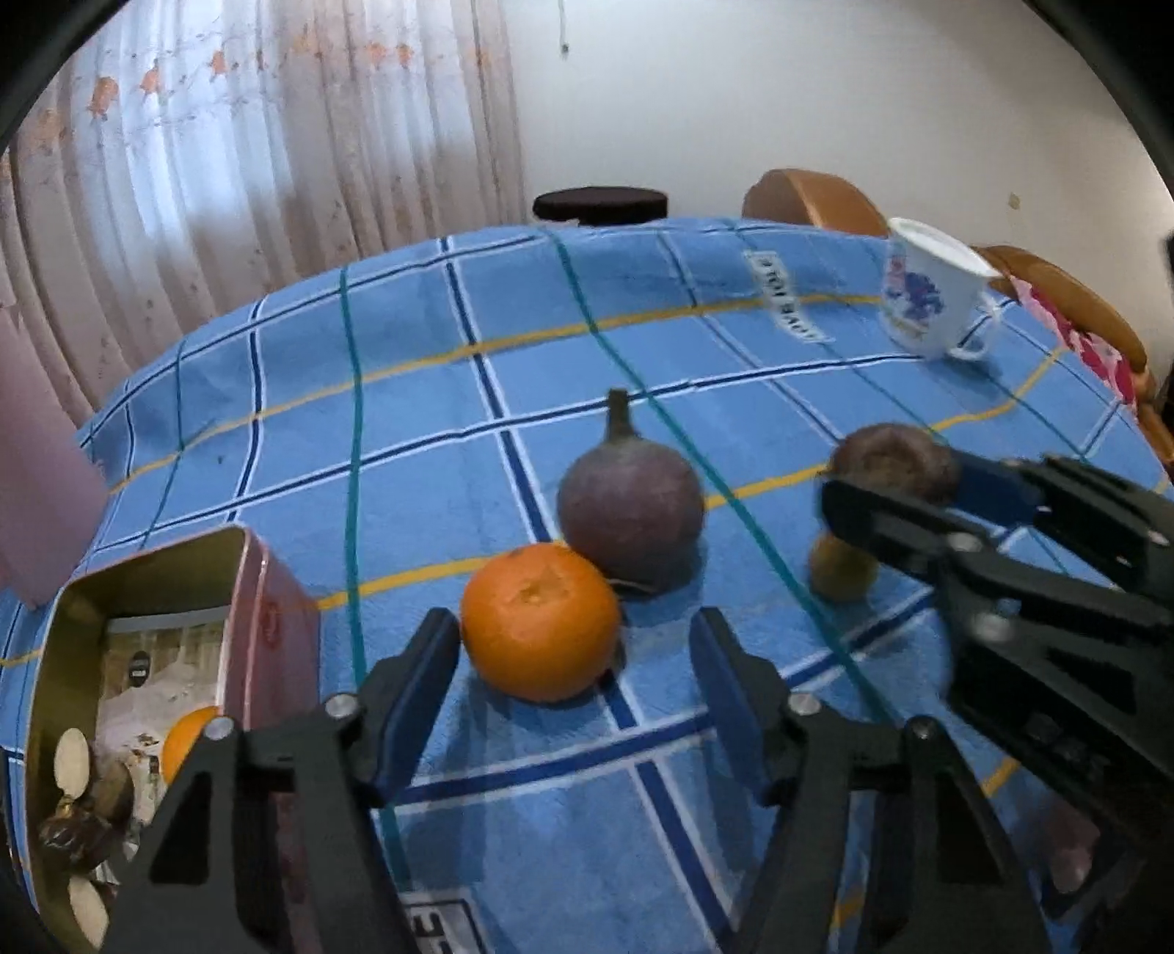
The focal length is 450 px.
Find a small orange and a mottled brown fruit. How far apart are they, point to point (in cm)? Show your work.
Small orange: at (540, 614), depth ≈ 11.3 cm
Mottled brown fruit: at (629, 498), depth ≈ 13.0 cm
Gap across the image ≈ 3.9 cm
Depth gap = 13.0 − 11.3 = 1.7 cm
Total distance = √(gap across the image² + depth gap²) = √(3.9² + 1.7²) = 4.3 cm
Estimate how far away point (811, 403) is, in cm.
22.1
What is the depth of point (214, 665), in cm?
13.1
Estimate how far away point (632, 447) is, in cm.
13.8
